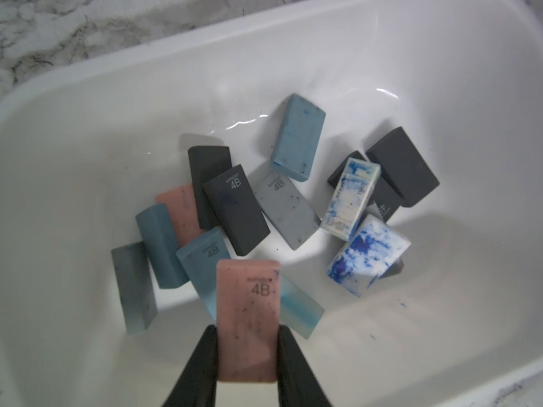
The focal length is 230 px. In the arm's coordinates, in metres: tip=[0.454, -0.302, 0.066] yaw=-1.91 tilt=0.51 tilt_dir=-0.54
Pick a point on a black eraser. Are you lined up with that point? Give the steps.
Black eraser: pixel (227, 190)
Where the gripper would land: (243, 336)
Gap right in the picture ≈ -0.005 m
Gap up in the picture ≈ 0.060 m
Picture right, in the arm's axes = (cos(yaw), sin(yaw)) = (cos(-1.91), sin(-1.91)) = (-0.333, -0.943)
Picture up, in the arm's axes = (-sin(yaw), cos(yaw)) = (0.943, -0.333)
Move = gap right * picture right + gap up * picture up = -0.005 * (-0.333, -0.943) + 0.060 * (0.943, -0.333) = (0.058, -0.015) m
Goal = tip + move = (0.454, -0.302) + (0.058, -0.015) = (0.512, -0.317) m
Length of the move = sqrt(0.058^2 + (-0.015)^2) = 0.060 m
Lined up (within 0.02 m)? 0.060 >= 0.02, so no
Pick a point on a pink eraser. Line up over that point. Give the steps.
Pink eraser: pixel (248, 290)
Where the gripper would land: (243, 336)
Gap right in the picture ≈ 0.001 m
Gap up in the picture ≈ 0.022 m
Picture right, in the arm's axes = (cos(yaw), sin(yaw)) = (cos(-1.91), sin(-1.91)) = (-0.333, -0.943)
Picture up, in the arm's axes = (-sin(yaw), cos(yaw)) = (0.943, -0.333)
Move = gap right * picture right + gap up * picture up = 0.001 * (-0.333, -0.943) + 0.022 * (0.943, -0.333) = (0.020, -0.008) m
Goal = tip + move = (0.454, -0.302) + (0.020, -0.008) = (0.474, -0.310) m
Length of the move = sqrt(0.020^2 + (-0.008)^2) = 0.022 m
Lined up to begin with (within 0.02 m)? 0.022 >= 0.02, so no
